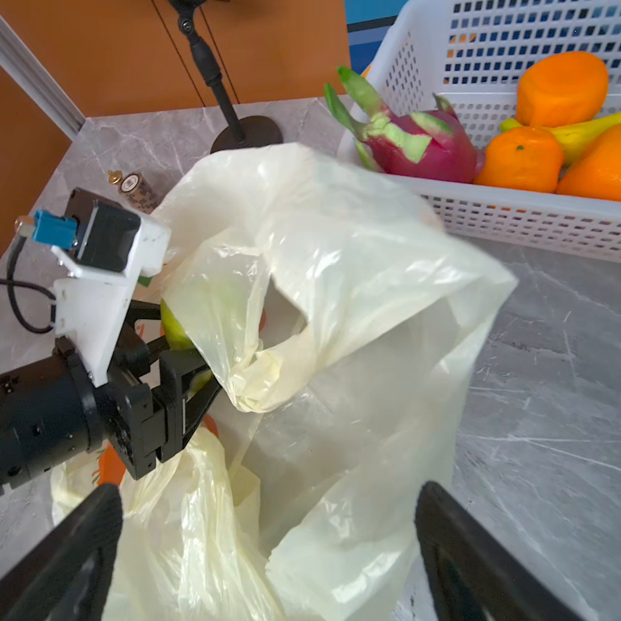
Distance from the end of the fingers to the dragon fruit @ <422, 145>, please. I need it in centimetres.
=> Something like 30.0 cm.
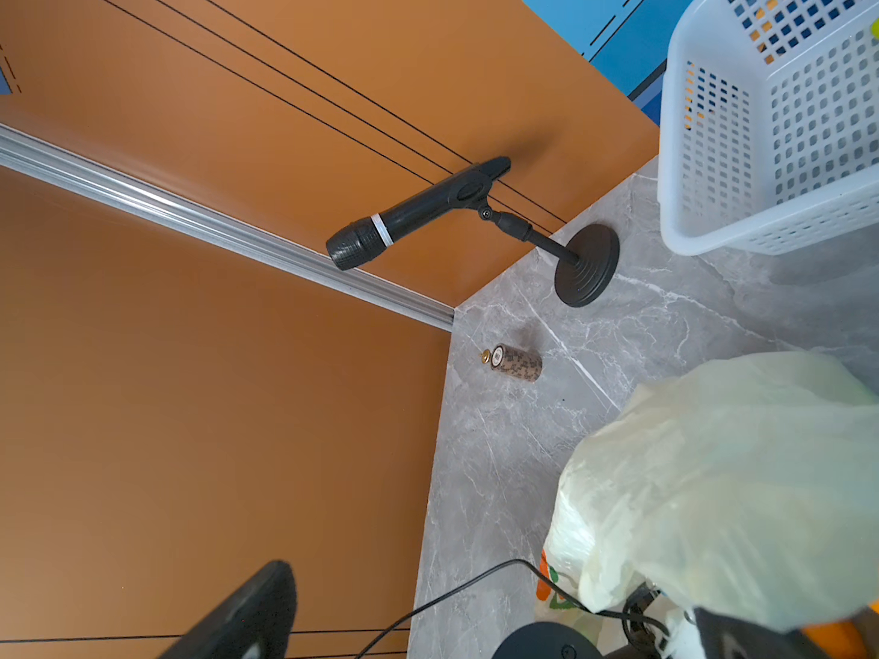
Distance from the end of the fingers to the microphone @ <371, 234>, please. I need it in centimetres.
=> Something like 42.5 cm.
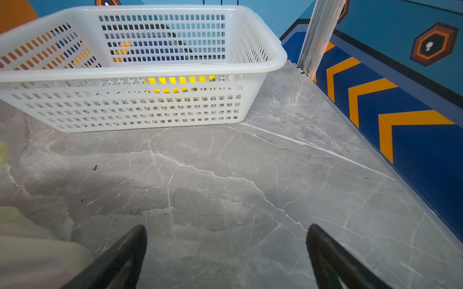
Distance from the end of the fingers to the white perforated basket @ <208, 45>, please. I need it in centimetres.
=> Something like 36.1 cm.
